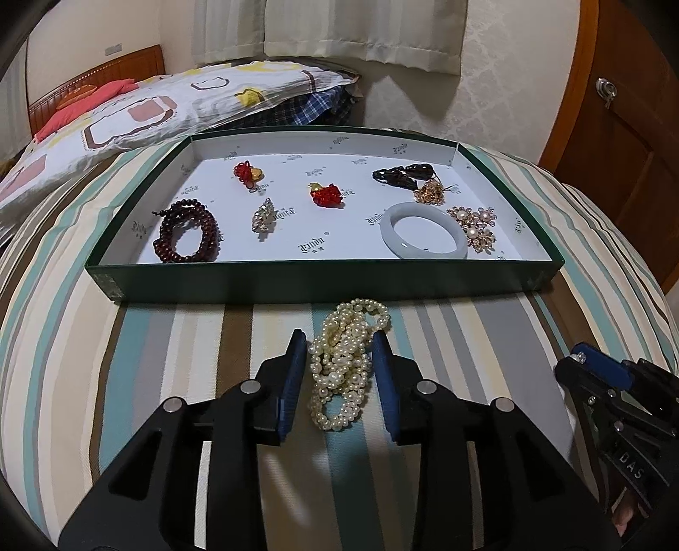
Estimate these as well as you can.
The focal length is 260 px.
The real-world distance between the surface at x=307, y=239 and the surface at x=206, y=103 is approximately 619 mm.
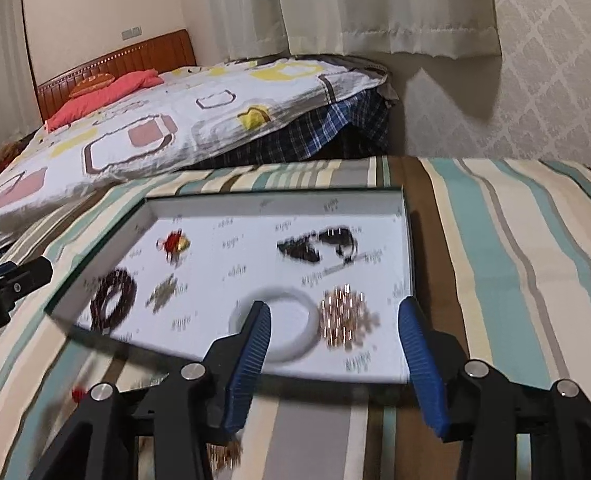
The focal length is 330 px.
The real-world distance between the surface at x=488, y=90 and the surface at x=299, y=3 is approximately 750 mm.
